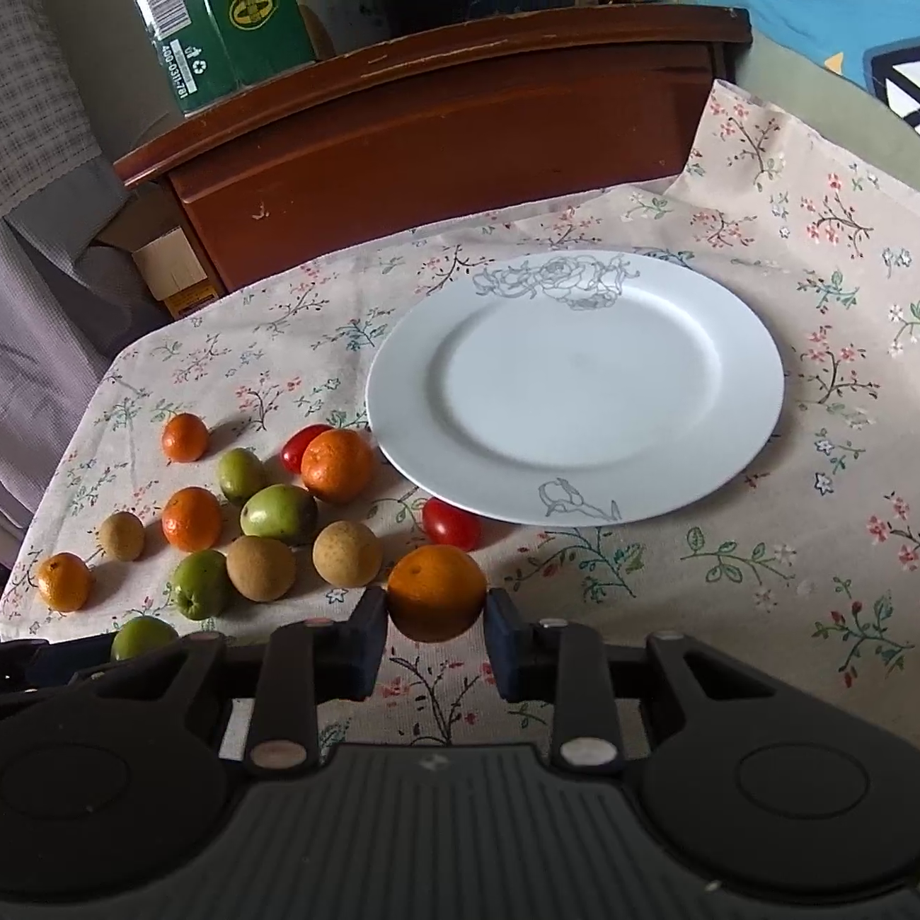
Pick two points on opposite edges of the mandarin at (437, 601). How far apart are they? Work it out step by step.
Real span ≈ 2.7 cm
Edge pixels: (437, 544), (437, 642)
Span in pixels = 642 - 544 = 98 px
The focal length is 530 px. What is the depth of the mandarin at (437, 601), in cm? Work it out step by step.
Depth = focal length · real span / span in pixels = 530 · 2.7 / 98 = 14.6 cm
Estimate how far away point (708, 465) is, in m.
0.185
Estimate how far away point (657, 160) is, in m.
0.333
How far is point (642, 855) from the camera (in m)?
0.039
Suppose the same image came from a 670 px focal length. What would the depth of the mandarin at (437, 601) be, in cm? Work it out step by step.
Depth = focal length · real span / span in pixels = 670 · 2.7 / 98 = 18.5 cm
